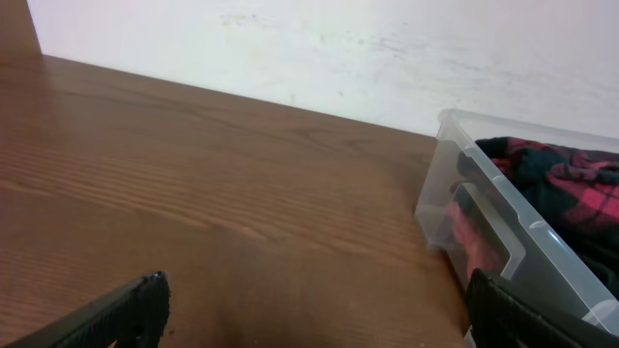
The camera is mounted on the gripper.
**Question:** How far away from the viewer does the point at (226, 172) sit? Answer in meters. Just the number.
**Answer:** 0.404

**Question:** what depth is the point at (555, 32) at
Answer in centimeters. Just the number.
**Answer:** 49.6

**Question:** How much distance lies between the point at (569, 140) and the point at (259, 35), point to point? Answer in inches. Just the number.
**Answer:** 18.8

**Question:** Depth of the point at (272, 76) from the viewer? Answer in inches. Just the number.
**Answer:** 22.8

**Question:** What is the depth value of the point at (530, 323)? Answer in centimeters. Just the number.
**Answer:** 6.5

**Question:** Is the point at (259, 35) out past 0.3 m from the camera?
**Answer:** Yes.

